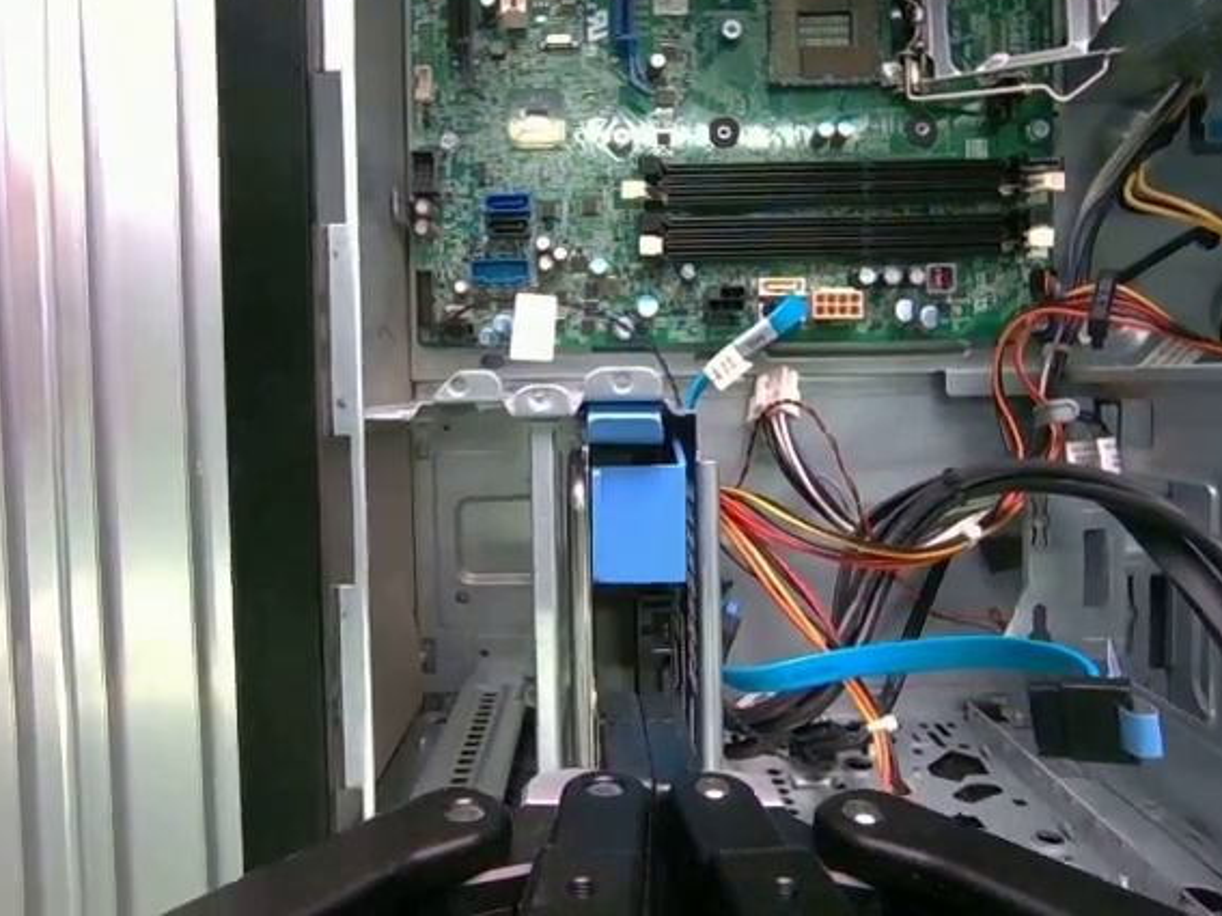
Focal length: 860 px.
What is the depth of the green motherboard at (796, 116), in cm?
32.9
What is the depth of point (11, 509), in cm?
35.6
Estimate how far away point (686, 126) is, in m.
0.326
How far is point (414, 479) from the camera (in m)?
0.347
